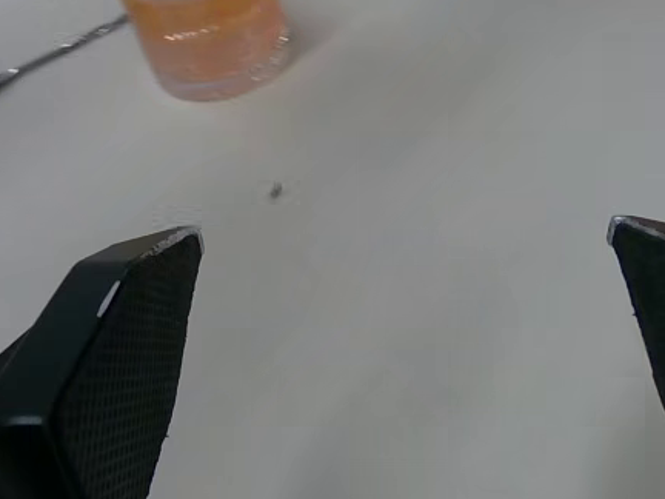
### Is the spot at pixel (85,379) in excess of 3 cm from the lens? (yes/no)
Yes.

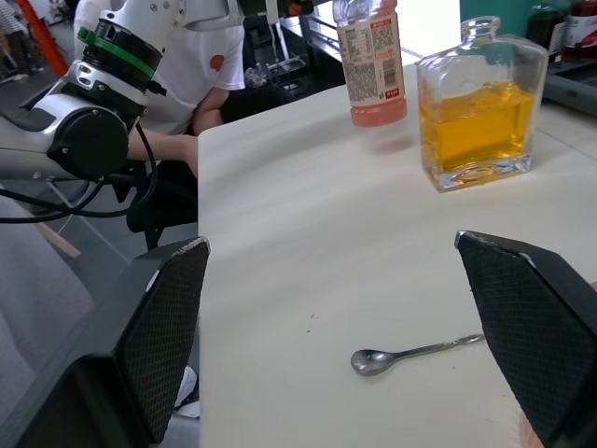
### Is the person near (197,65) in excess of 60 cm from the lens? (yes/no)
Yes.

